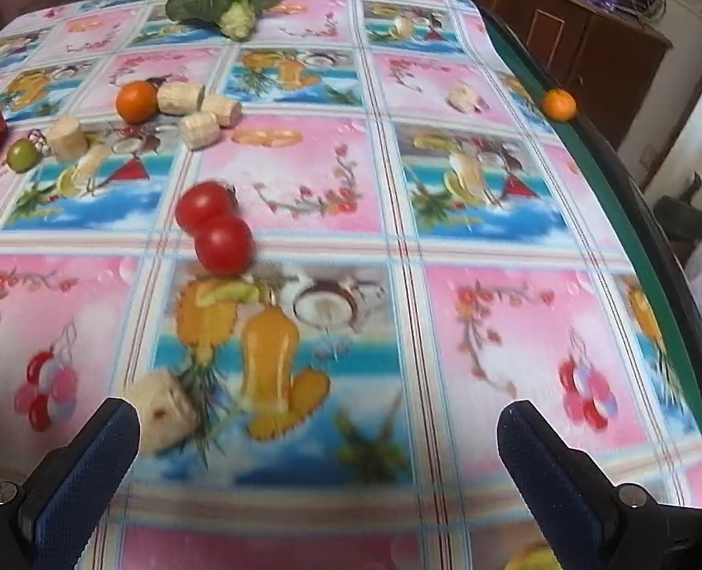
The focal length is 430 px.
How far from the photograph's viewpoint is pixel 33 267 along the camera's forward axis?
211 millimetres

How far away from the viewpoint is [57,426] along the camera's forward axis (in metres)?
0.161

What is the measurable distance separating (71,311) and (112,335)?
0.106 feet

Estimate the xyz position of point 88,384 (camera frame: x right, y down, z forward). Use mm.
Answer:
(-126, 50, 177)

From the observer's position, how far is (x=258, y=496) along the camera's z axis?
160 mm

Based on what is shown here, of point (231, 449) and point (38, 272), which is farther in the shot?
point (38, 272)

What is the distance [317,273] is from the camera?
235mm

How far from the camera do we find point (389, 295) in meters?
0.232

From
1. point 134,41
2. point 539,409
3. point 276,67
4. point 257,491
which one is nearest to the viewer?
point 257,491

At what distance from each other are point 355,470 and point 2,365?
7.49 inches

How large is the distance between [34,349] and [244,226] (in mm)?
134

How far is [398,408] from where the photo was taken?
19.3 centimetres

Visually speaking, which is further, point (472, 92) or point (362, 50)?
point (362, 50)

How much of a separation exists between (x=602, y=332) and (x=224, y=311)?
0.222m

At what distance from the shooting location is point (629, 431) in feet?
0.634

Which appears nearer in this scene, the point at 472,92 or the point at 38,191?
the point at 38,191

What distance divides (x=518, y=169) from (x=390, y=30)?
0.276 m

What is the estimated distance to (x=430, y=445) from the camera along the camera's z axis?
183 mm

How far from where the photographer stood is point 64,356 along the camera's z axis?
183 millimetres

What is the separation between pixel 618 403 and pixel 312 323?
17.9cm

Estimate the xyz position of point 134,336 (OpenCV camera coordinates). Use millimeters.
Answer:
(-109, 27, 197)

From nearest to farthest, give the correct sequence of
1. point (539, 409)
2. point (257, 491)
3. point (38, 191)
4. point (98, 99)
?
point (257, 491) → point (539, 409) → point (38, 191) → point (98, 99)

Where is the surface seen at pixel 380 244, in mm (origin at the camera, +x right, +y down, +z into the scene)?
(18, -24, 254)
